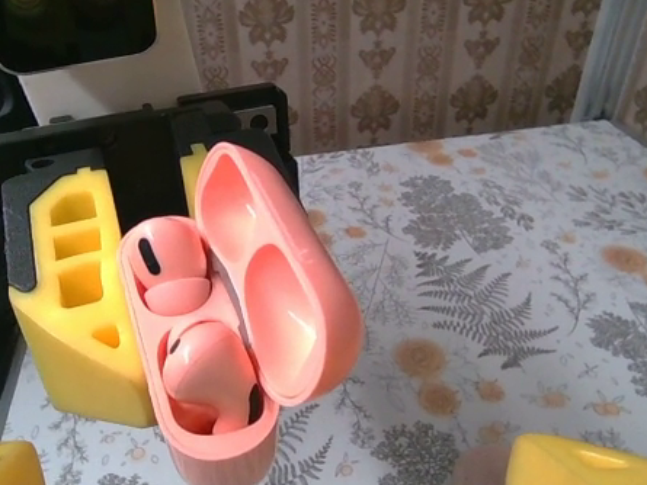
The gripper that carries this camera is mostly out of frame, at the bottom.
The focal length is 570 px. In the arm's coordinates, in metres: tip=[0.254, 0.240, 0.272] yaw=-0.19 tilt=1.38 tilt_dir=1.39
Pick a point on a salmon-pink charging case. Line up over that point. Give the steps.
Salmon-pink charging case: at (282, 292)
Going straight down, the gripper lands at: (276, 465)
Gap right in the picture ≈ 0.002 m
Gap up in the picture ≈ 0.023 m
Picture right, in the arm's axes = (cos(yaw), sin(yaw)) = (cos(-0.19), sin(-0.19)) = (0.982, -0.189)
Picture up, in the arm's axes = (-sin(yaw), cos(yaw)) = (0.189, 0.982)
Move = gap right × picture right + gap up × picture up = 0.002 × (0.982, -0.189) + 0.023 × (0.189, 0.982) = (0.006, 0.022) m
New position = tip + move = (0.254, 0.240) + (0.006, 0.022) = (0.260, 0.262) m
Distance to move = √(0.006² + 0.022²) = 0.023 m
Lined up already (within 0.02 m)? 0.023 ≥ 0.02, so no
